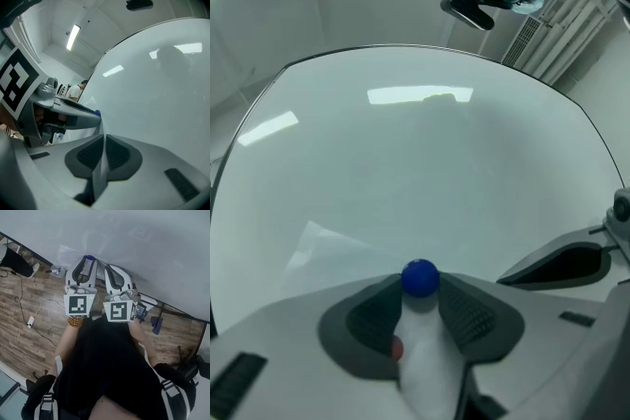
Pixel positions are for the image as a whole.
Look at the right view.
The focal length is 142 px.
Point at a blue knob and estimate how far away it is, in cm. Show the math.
Pixel: (420, 278)
Endpoints: (401, 278), (439, 278)
Size in pixels = 439 - 401 = 38 px
True size: about 2.8 cm
Distance from the camera = focal length * true size / size in pixels = 142 * 2.8 / 38 = 10.5 cm
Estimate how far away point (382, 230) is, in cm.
11.2
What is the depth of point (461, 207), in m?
0.125
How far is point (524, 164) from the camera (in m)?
0.154
